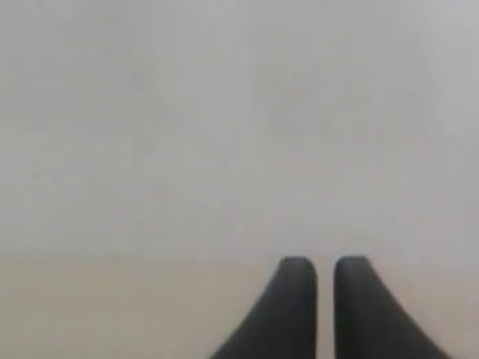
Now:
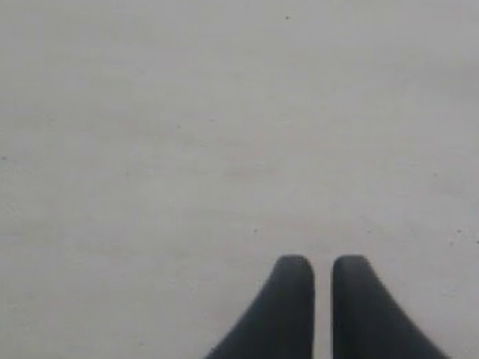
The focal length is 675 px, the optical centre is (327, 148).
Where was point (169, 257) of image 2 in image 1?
out of view
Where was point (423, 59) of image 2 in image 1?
out of view
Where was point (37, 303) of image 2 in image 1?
out of view
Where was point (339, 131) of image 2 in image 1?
out of view
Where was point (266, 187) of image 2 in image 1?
out of view
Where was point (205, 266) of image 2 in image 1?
out of view
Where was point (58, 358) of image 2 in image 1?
out of view
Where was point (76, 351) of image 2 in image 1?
out of view
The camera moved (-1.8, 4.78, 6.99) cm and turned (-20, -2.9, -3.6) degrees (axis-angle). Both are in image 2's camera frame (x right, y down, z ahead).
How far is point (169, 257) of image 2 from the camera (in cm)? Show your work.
Same point in image 1: out of view, so can't triangulate
Estimated depth ≈ 33.0 cm
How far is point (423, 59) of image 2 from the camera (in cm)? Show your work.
Same point in image 1: out of view, so can't triangulate
Estimated depth ≈ 53.1 cm
